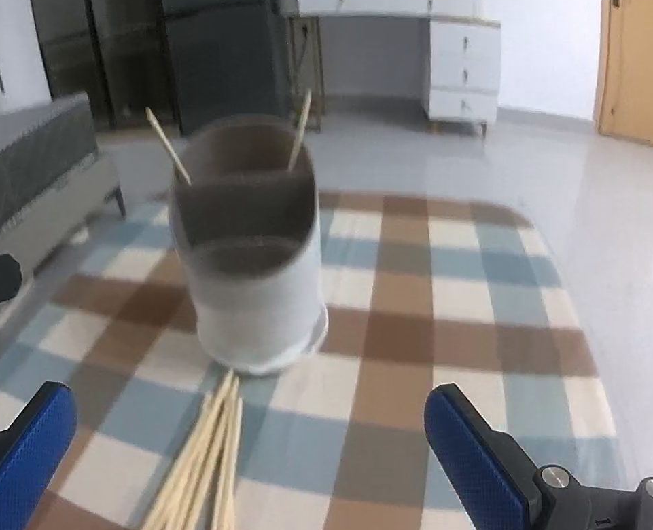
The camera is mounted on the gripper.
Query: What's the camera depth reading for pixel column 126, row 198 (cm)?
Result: 138.5 centimetres
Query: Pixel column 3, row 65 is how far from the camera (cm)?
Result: 166.8 centimetres
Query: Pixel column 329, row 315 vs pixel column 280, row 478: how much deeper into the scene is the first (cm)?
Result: 13.4 centimetres
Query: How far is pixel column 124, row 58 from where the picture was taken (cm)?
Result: 170.1 centimetres
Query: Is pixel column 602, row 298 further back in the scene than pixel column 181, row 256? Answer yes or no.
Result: Yes
